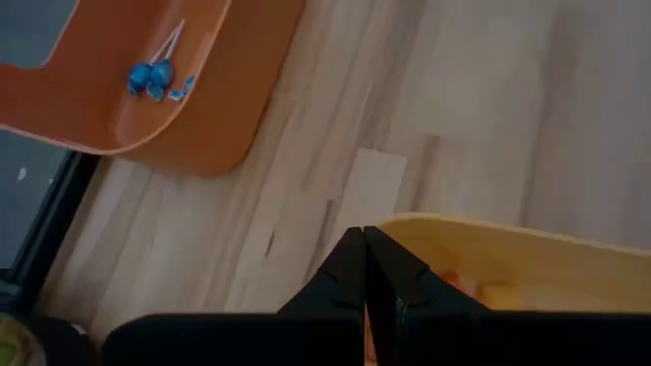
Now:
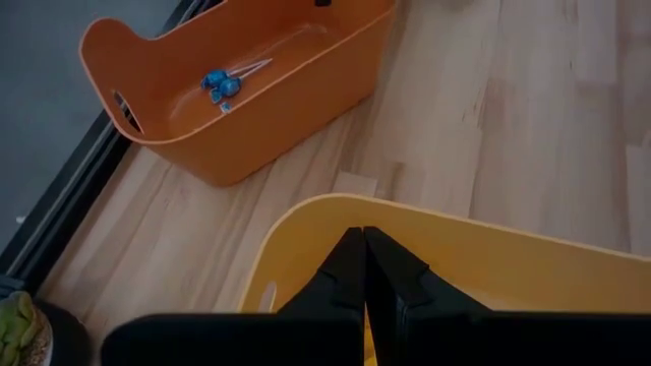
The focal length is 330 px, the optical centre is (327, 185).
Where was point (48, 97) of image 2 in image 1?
hidden
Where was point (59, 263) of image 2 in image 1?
[56, 265]
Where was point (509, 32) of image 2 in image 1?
out of view
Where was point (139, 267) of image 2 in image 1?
[139, 269]
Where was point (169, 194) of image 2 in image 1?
[163, 183]
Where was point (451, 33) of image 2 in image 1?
out of view
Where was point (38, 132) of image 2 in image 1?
hidden
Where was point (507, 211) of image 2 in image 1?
[573, 195]
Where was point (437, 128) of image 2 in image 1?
[483, 86]
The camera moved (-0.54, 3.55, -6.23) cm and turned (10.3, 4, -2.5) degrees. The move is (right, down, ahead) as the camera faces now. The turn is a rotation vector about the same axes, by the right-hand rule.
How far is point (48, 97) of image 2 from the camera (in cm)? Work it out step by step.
Match in image 1: hidden, so can't triangulate
Estimated depth ≈ 159.6 cm
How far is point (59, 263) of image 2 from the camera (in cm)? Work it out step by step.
Match in image 1: (56, 265)
Lens distortion: small
Without the rotation = (56, 265) rotated by (-10.3, -4, 2.5) degrees = (-9, 325)
Shift in x = -9 − 59 = -68 px
Pixels from centre = -9 − 327 = -336 px
Depth = (focal length × move right − pixels from centre × move ahead) / shift = (330 × (-0.54) − (-336) × (-6.23)) / (-68) = (-178.2 − 2093.28) / (-68) = -2271.48 / (-68) = 33.4 cm
